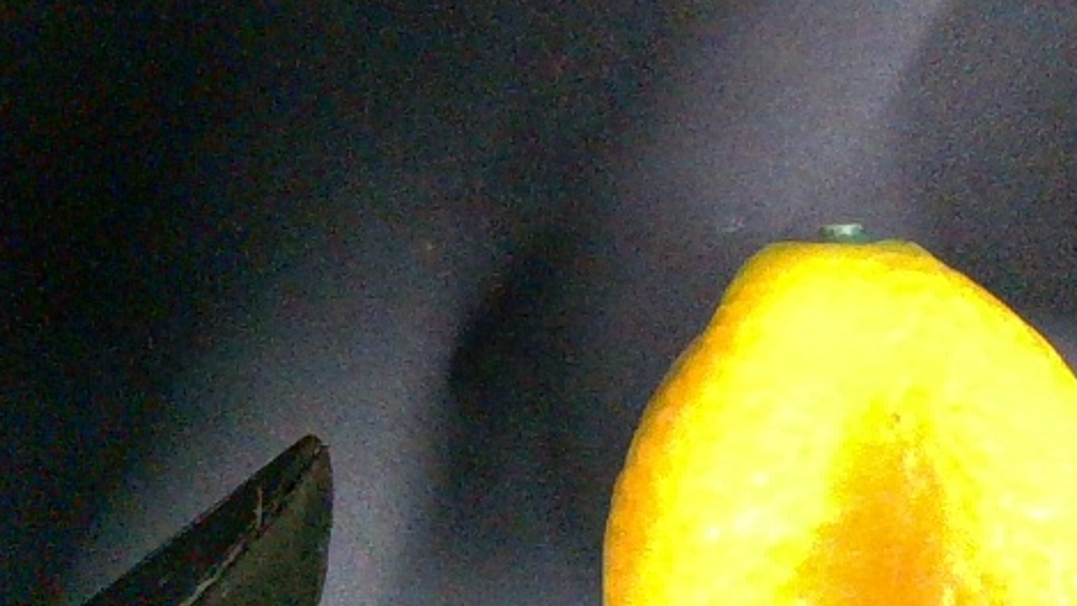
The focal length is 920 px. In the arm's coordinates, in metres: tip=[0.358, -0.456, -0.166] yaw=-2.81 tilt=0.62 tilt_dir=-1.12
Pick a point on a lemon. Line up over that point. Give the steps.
Lemon: at (885, 540)
Spot straight below the gripper: (703, 477)
Error right in the image ≈ 0.015 m
Error up in the image ≈ -0.001 m
Image right, in the arm's axes = (cos(yaw), sin(yaw)) = (cos(-2.81), sin(-2.81)) = (-0.946, -0.326)
Image up, in the arm's axes = (-sin(yaw), cos(yaw)) = (0.326, -0.946)
Move = error right × image right + error up × image up = 0.015 × (-0.946, -0.326) + (-0.001) × (0.326, -0.946) = (-0.015, -0.004) m
Goal = tip + move = (0.358, -0.456) + (-0.015, -0.004) = (0.343, -0.460) m
Distance to move = √((-0.015)² + (-0.004)²) = 0.016 m
Lined up before moving (within 0.02 m)? 0.016 < 0.02, so yes
